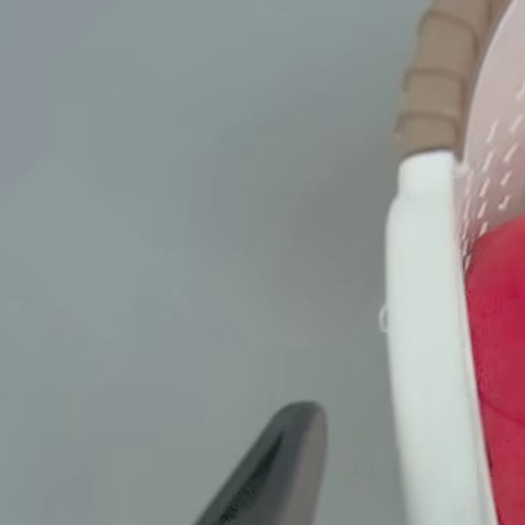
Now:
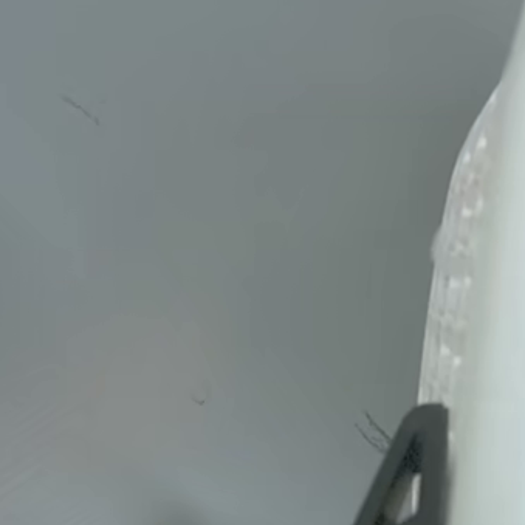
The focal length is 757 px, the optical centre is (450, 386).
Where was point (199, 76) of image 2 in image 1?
[255, 286]
